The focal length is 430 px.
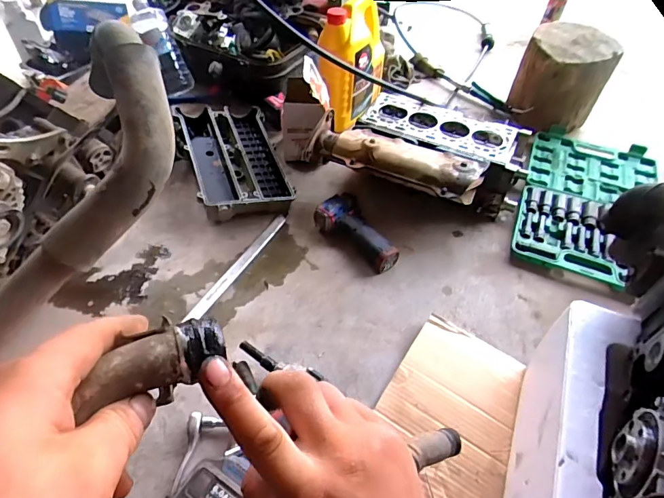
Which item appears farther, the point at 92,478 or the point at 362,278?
the point at 362,278

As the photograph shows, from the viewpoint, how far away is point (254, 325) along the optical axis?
793 millimetres

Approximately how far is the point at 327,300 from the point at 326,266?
8.2 centimetres

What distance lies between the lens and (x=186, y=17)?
1.221m

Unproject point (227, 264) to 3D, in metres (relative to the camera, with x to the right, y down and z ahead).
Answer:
(-0.213, 0.032, 0.883)

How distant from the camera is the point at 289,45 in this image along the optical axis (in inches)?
48.46

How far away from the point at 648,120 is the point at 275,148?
108.3 centimetres

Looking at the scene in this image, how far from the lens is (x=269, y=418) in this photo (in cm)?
22.0

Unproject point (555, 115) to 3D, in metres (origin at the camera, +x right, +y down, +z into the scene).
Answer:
(0.603, -0.360, 1.171)

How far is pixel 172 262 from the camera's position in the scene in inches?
34.47

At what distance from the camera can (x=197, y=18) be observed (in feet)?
4.048

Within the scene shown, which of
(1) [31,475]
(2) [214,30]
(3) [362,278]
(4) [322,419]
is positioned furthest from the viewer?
(2) [214,30]

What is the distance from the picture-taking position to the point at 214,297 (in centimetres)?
82.7

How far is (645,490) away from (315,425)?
1.256 feet

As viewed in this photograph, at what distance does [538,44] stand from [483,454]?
1020 millimetres

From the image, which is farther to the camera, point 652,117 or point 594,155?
point 652,117

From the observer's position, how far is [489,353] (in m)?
0.769

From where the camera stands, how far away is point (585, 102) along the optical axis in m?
1.130

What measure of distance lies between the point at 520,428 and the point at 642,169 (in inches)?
32.69

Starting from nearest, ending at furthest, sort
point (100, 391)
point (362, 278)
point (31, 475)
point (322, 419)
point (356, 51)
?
point (31, 475) < point (100, 391) < point (322, 419) < point (362, 278) < point (356, 51)

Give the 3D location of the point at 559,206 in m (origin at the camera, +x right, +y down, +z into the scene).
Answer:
(0.518, -0.097, 0.990)

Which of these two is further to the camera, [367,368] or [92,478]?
[367,368]

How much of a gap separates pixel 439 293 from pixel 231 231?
456mm
